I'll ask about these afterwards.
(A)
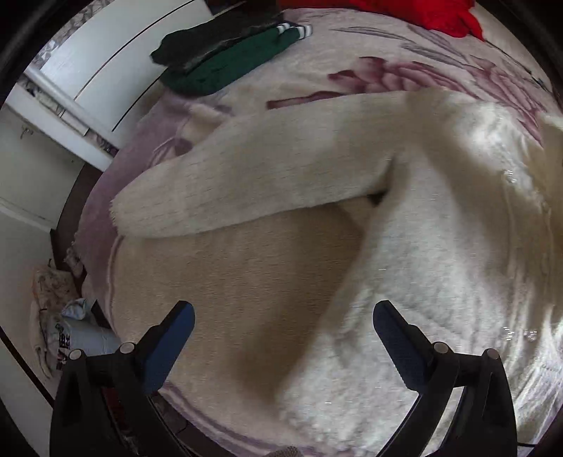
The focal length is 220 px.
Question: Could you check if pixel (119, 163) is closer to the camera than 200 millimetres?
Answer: no

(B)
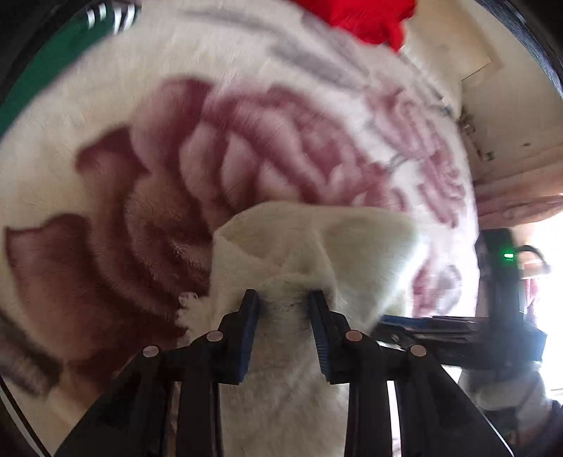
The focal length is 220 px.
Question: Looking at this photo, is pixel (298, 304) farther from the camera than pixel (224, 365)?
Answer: yes

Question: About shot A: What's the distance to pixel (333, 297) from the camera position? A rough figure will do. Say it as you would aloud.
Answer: two hundred eight millimetres

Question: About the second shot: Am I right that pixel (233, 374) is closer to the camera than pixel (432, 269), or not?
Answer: yes

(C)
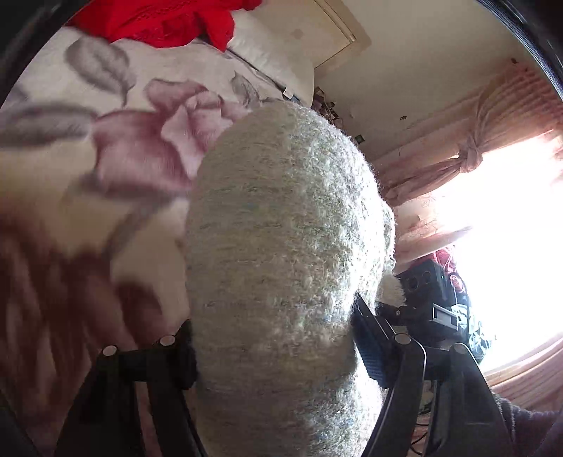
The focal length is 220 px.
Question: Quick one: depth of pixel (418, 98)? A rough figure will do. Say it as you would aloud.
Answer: one thousand two hundred forty-three millimetres

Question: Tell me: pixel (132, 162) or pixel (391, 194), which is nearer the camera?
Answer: pixel (132, 162)

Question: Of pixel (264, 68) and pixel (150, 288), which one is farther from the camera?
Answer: pixel (264, 68)

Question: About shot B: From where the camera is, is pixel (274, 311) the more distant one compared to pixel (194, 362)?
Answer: yes

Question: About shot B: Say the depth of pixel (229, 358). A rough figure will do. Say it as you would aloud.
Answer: seventy-two millimetres

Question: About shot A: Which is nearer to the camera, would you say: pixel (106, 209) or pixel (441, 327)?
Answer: pixel (441, 327)

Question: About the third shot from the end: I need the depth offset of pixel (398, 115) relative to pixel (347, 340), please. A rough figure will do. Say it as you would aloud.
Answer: forty-nine millimetres

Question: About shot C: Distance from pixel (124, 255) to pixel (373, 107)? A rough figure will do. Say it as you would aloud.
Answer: one thousand seven hundred seventy-eight millimetres

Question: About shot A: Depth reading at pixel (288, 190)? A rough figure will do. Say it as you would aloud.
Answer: two hundred thirty-seven millimetres

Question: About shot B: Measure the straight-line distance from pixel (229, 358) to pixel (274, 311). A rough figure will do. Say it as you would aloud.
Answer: fifty-seven millimetres

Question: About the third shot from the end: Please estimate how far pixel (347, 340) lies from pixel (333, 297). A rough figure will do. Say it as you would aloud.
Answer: forty-seven millimetres

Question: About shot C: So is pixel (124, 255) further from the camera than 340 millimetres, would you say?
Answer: no

